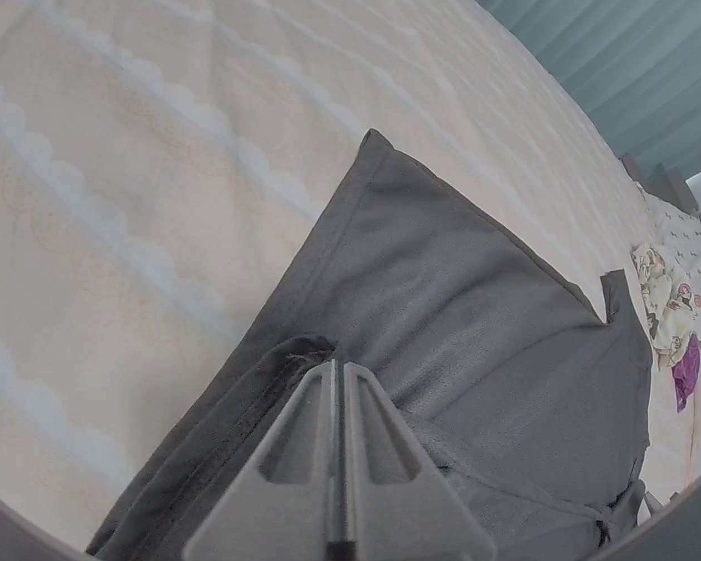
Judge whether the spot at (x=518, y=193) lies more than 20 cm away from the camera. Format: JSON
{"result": true}
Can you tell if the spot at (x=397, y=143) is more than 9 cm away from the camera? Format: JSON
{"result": true}
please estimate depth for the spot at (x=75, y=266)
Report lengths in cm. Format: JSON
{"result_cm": 9.3}
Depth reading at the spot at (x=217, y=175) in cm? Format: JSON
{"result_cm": 13.3}
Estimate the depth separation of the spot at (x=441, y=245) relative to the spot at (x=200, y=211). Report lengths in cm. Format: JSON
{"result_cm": 6.0}
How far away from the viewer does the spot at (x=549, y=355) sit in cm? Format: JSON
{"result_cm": 20.7}
